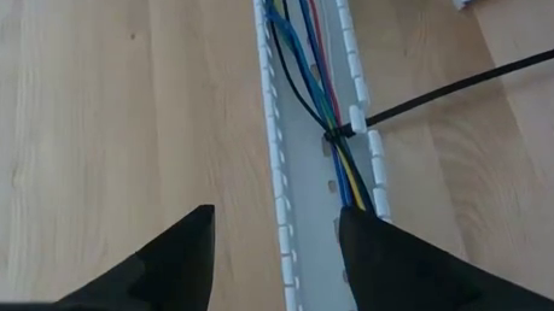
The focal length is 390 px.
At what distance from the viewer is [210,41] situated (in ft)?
0.926

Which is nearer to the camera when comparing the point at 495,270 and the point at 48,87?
the point at 495,270

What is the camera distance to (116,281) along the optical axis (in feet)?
0.202

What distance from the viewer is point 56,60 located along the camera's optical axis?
311mm

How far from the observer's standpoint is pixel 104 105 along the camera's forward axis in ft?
0.946

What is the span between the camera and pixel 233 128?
0.260m

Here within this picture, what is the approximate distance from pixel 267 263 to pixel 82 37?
0.782 ft

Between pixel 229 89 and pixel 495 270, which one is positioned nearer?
pixel 495 270

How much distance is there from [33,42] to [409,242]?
0.358m

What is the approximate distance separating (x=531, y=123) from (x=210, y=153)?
0.186 metres

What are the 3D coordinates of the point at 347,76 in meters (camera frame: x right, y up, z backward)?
(0.044, 0.050, -0.251)

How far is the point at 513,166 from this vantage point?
218 millimetres

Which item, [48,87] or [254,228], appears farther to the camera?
[48,87]

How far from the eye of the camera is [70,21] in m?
0.319

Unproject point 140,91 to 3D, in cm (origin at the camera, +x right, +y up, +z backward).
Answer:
(-10.2, 4.8, -28.4)

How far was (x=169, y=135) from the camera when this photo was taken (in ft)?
0.884

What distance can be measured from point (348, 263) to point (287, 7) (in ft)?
0.644

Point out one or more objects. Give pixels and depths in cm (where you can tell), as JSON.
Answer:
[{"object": "cables", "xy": [298, 51]}, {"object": "white slotted channel", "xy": [278, 176], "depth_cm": 19.7}, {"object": "ziptie", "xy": [484, 77], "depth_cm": 22.8}]
